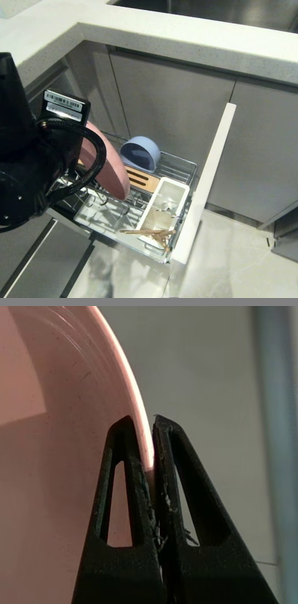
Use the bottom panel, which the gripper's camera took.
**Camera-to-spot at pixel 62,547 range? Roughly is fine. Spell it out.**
Seventeen centimetres.

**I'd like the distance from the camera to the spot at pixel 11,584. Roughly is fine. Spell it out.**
Eighteen centimetres.

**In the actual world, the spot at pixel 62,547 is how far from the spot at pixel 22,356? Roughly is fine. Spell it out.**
Eight centimetres.

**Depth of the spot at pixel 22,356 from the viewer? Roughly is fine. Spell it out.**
Sixteen centimetres.

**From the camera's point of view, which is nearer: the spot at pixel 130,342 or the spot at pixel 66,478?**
The spot at pixel 66,478.

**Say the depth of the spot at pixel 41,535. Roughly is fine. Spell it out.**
Seventeen centimetres.

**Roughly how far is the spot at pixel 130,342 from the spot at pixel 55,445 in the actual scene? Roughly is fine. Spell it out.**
Twenty-four centimetres.

